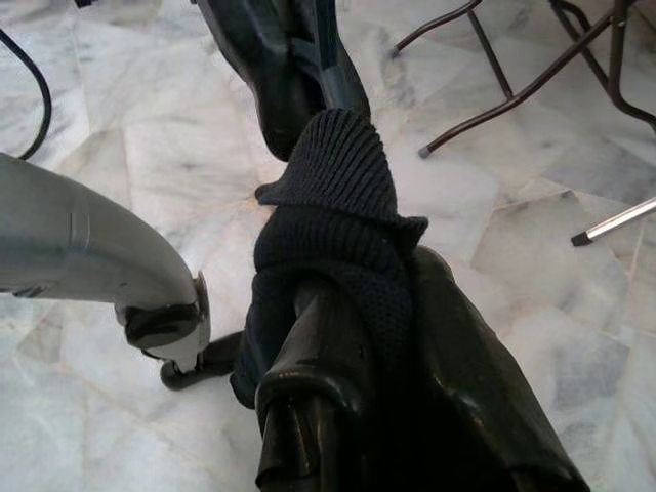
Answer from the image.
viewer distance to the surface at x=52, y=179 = 30.0 centimetres
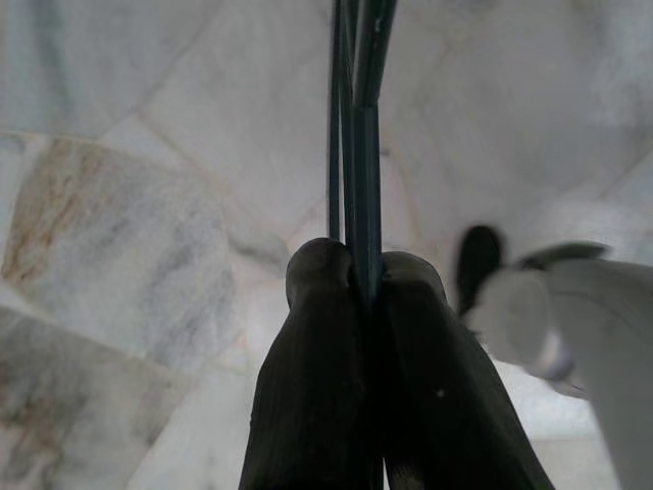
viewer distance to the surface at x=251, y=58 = 63.4 centimetres
